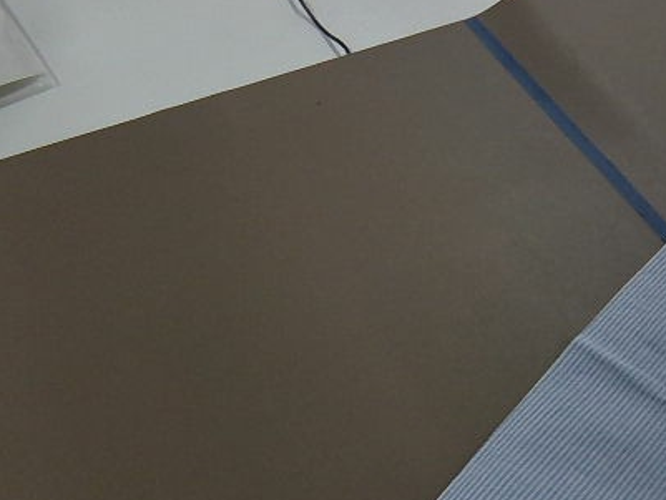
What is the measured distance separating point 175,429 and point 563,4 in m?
0.414

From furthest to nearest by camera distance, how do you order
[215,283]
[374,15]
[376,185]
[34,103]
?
[374,15], [34,103], [376,185], [215,283]

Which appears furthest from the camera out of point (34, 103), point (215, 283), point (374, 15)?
point (374, 15)

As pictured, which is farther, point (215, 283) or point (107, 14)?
point (107, 14)

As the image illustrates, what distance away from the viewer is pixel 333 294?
41.8 cm

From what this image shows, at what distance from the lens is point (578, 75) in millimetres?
523

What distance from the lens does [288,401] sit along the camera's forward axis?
378 millimetres

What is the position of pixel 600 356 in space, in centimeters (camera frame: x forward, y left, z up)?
(38.2, -13.4, -5.3)

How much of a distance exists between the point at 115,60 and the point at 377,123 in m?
0.342

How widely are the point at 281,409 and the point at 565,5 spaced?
37.7 cm

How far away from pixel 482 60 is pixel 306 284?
22.2 centimetres

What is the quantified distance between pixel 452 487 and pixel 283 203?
0.200 meters

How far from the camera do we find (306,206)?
1.512 ft

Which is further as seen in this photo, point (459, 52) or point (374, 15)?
point (374, 15)

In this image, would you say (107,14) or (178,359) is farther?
(107,14)

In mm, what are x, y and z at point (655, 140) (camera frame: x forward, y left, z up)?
(480, -199, 67)

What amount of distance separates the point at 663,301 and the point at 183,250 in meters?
0.264

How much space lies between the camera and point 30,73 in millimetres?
724

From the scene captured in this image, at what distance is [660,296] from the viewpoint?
1.325 ft

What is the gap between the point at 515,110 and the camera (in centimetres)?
50.5

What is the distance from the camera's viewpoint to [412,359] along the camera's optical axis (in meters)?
0.389

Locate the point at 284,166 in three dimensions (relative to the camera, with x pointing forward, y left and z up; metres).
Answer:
(0.484, 0.030, 0.051)

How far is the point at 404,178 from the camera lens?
1.547 feet
